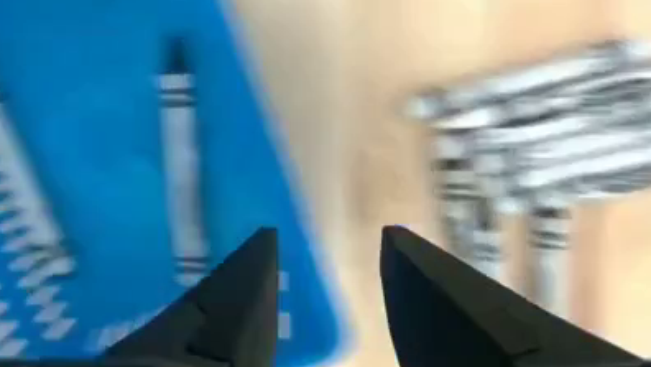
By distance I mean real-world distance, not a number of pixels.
(1) How much is the distance from the point at (428, 129) to the point at (523, 40)?
Solution: 4.5 cm.
(2) How much is the distance from the point at (71, 116) to the point at (543, 218)?
Solution: 17.5 cm.
(3) Along the viewing direction, how far away is the point at (428, 129)?
Solution: 19.3 cm.
(4) Between the point at (184, 168) and the point at (637, 48), how far is it?
Solution: 16.1 cm.
